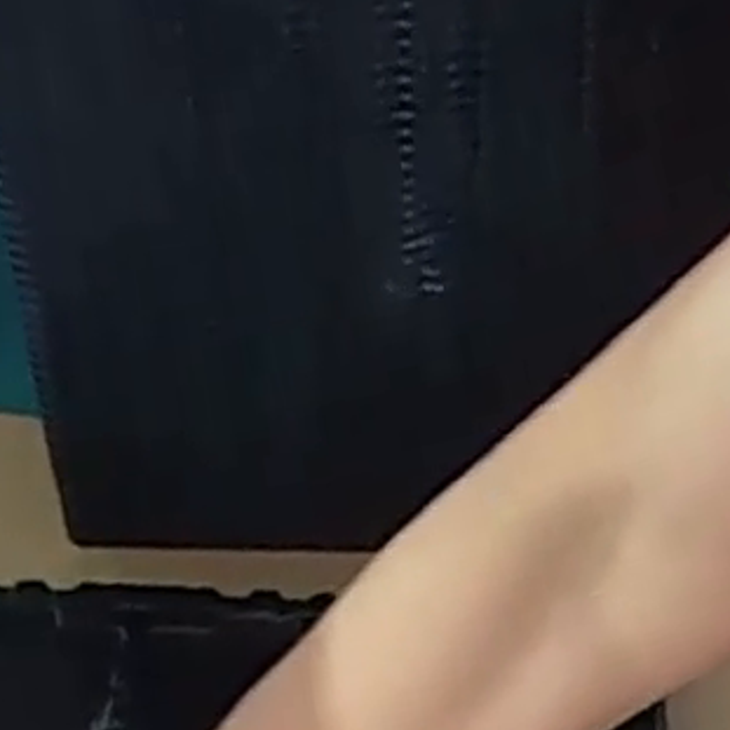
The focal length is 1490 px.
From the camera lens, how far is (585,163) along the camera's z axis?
642 mm

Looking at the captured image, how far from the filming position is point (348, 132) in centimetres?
62.2

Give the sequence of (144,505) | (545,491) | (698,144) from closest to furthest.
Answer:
(545,491), (698,144), (144,505)

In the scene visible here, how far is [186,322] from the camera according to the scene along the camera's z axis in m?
0.69

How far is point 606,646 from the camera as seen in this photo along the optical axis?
382mm

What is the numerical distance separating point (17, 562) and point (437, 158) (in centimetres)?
31.0

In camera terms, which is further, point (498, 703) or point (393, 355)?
point (393, 355)

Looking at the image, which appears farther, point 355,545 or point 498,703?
point 355,545

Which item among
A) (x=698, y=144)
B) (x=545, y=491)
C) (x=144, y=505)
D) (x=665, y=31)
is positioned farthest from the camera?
(x=144, y=505)

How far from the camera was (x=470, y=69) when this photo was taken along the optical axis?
0.60 meters

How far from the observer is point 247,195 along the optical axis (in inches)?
25.45

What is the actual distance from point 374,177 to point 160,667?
231 mm

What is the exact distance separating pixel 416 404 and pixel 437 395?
12mm

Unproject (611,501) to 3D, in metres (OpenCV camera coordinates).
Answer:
(0.060, 0.033, 0.369)

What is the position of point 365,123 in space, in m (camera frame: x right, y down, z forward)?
(0.000, -0.101, 0.619)

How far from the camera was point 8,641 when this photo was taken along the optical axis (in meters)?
0.67

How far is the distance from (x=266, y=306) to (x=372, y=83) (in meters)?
0.13

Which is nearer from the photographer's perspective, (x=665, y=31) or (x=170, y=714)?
(x=665, y=31)

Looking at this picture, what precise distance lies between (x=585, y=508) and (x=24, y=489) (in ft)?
1.60

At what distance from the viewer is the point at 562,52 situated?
1.931ft

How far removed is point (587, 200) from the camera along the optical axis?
662 millimetres

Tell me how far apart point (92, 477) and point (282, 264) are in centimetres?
14.6

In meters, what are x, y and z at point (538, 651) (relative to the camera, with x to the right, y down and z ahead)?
(0.044, 0.071, 0.382)
